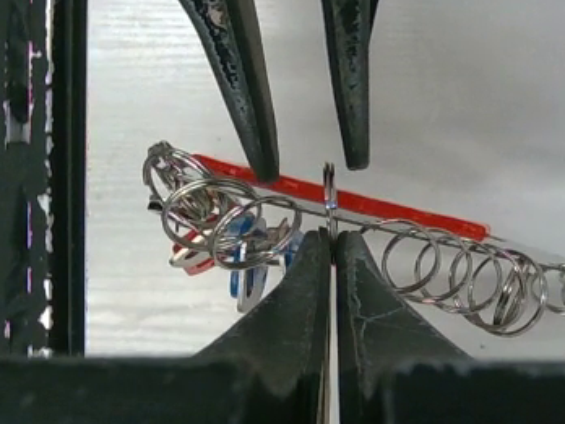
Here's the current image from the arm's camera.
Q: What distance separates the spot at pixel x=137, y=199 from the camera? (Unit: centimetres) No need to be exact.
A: 28 cm
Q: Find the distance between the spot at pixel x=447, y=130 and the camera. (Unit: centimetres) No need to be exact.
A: 27 cm
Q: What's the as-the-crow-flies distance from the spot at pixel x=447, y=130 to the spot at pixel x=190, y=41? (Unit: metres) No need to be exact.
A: 0.12 m
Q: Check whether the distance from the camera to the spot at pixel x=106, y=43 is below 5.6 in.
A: no
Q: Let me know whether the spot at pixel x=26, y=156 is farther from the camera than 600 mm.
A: no
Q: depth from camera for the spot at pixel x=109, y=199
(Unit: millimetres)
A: 280 mm
